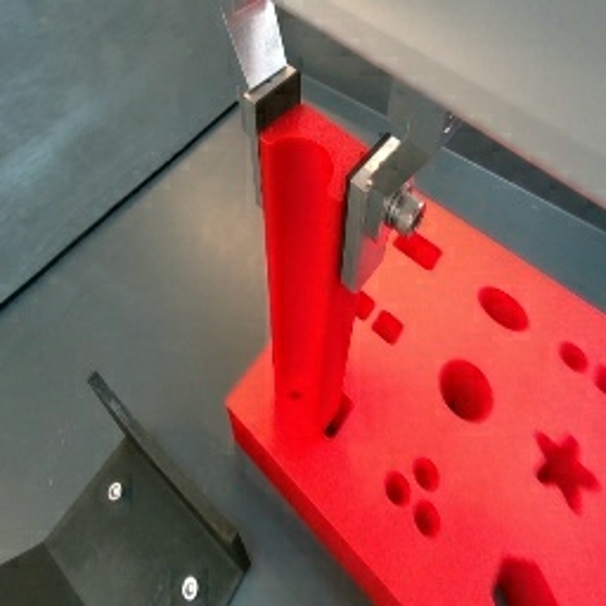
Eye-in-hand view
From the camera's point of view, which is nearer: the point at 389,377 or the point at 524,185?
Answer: The point at 389,377 sits closer.
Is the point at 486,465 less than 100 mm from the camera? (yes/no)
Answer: No
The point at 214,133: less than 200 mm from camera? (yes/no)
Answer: No
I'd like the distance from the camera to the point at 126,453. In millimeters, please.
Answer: Roughly 270 mm from the viewpoint.
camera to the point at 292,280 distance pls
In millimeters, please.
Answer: Maybe 156 mm.
